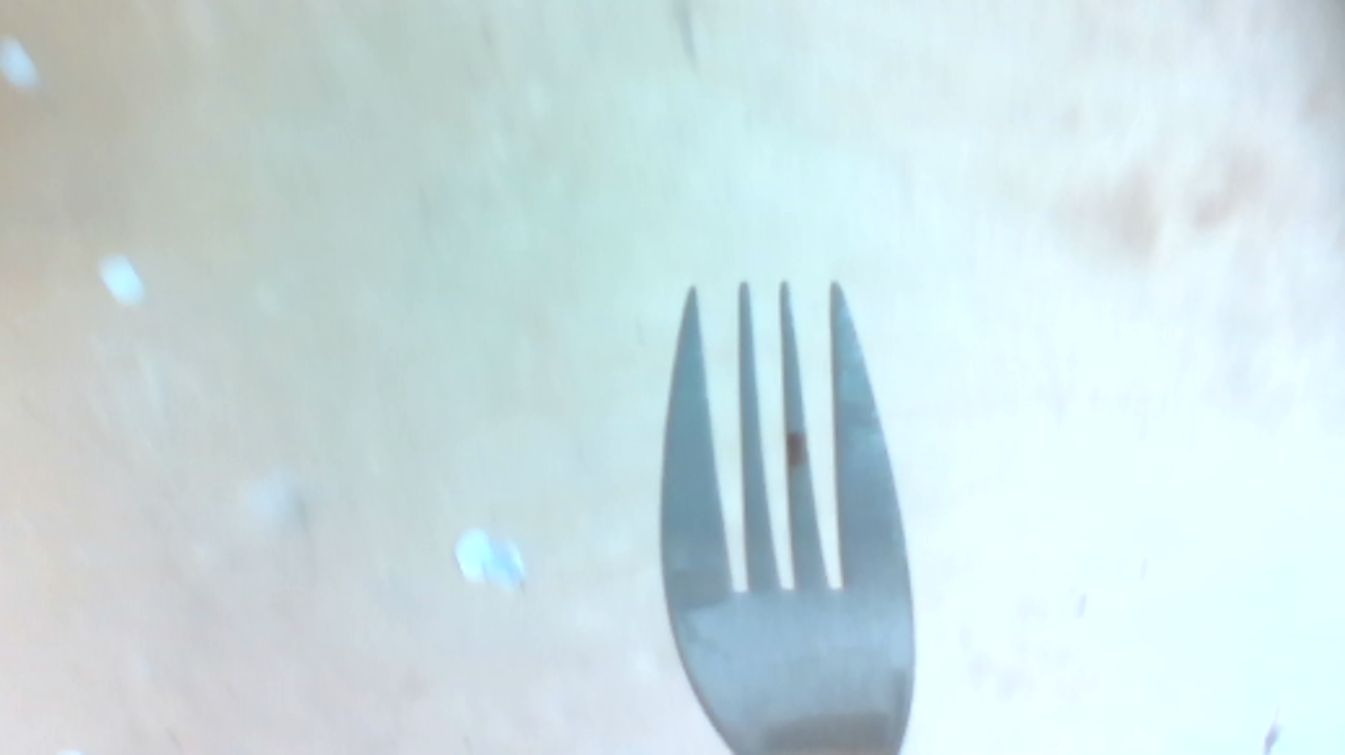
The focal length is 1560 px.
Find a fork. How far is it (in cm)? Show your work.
Location: (803, 673)
Edges: (666, 584), (906, 560)
Apparent size = √((906 − 666)² + (584 − 560)²) = 241 px
Real size ≈ 5.9 cm
Depth = focal length × real size / apparent size = 1560 × 5.9 / 241 = 38.2 cm
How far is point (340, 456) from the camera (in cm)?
38.7
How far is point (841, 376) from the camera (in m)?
0.39
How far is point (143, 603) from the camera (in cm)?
38.0
